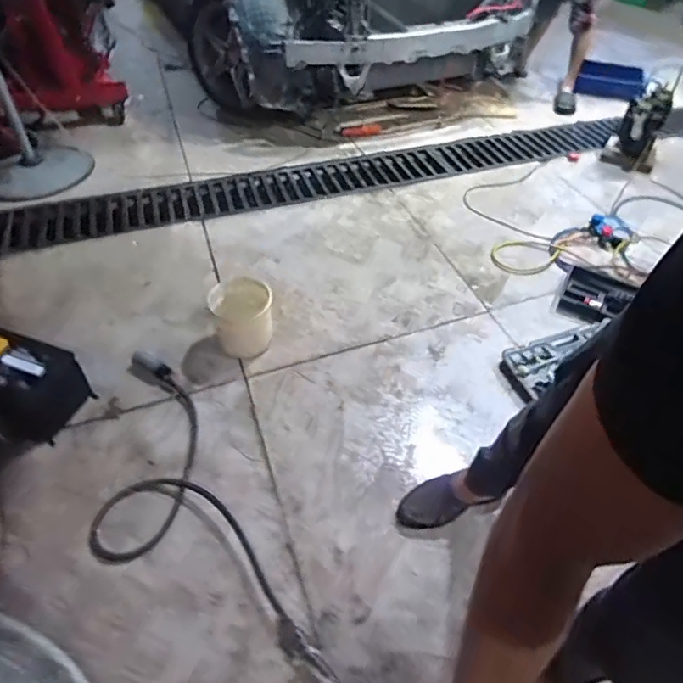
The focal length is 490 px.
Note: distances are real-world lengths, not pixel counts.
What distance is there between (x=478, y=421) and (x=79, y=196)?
179.3 cm

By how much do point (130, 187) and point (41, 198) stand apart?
329 millimetres

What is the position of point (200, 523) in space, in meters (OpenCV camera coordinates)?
(-0.307, 0.389, 1.183)

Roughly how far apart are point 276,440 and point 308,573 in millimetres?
324

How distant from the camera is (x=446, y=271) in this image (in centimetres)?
176.2

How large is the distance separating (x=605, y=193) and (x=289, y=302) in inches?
60.78

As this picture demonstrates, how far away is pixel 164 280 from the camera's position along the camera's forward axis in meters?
1.723

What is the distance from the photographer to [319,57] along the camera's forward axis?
2.035 metres

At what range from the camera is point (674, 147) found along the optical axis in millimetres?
2218

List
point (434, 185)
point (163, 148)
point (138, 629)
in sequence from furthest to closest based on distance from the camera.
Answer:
point (163, 148), point (434, 185), point (138, 629)

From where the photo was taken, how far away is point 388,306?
5.413ft

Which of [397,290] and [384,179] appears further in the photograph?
[384,179]

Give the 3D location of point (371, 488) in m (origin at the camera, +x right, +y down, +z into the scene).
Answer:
(0.076, 0.341, 1.257)

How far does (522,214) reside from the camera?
2.001 meters

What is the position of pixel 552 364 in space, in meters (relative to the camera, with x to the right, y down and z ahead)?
(0.618, 0.057, 1.439)

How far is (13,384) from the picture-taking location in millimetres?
1219

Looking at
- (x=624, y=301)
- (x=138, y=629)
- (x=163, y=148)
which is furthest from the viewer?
(x=163, y=148)

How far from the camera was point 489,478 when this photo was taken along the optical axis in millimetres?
1013

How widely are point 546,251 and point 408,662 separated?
1.393 m

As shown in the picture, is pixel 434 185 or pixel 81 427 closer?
pixel 81 427

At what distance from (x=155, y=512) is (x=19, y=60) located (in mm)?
2022

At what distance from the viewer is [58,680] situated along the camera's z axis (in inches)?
38.91
